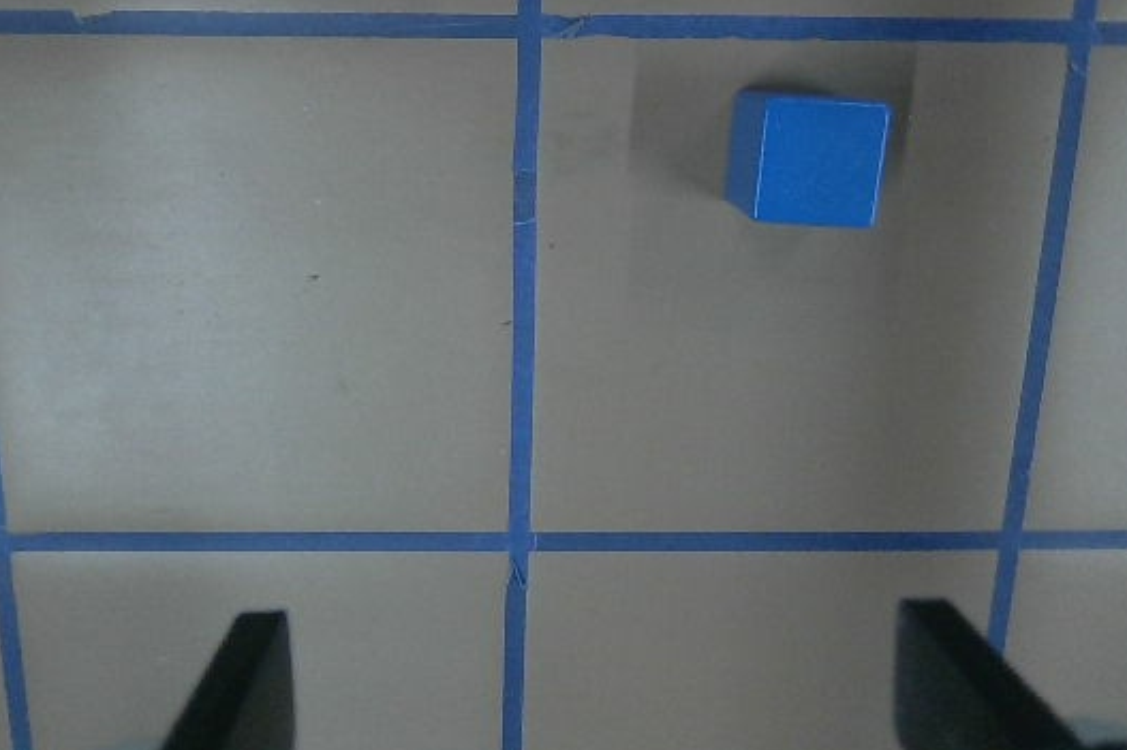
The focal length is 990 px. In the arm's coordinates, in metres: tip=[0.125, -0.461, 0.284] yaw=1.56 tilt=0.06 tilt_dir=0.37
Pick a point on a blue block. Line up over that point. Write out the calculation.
Blue block: pixel (811, 154)
Where the gripper would land: (527, 292)
Error right in the image ≈ 0.109 m
Error up in the image ≈ 0.062 m
Image right, in the arm's axes = (cos(yaw), sin(yaw)) = (cos(1.56), sin(1.56)) = (0.011, 1.000)
Image up, in the arm's axes = (-sin(yaw), cos(yaw)) = (-1.000, 0.011)
Move = error right * image right + error up * image up = 0.109 * (0.011, 1.000) + 0.062 * (-1.000, 0.011) = (-0.061, 0.110) m
New position = tip + move = (0.125, -0.461) + (-0.061, 0.110) = (0.064, -0.351) m
Distance to move = sqrt((-0.061)^2 + 0.110^2) = 0.126 m
Already lined up (within 0.02 m)? 0.126 >= 0.02, so no
